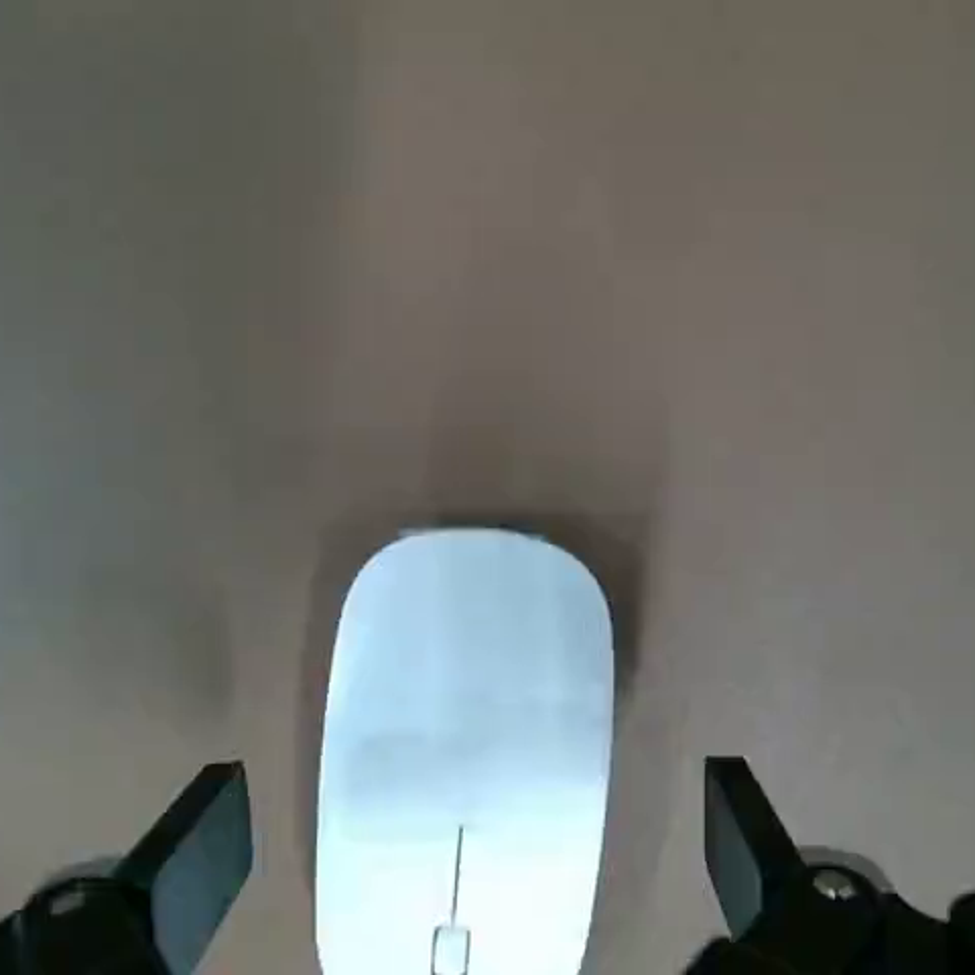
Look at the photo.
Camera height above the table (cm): 17
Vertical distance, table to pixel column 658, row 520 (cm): 0
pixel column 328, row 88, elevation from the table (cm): 0
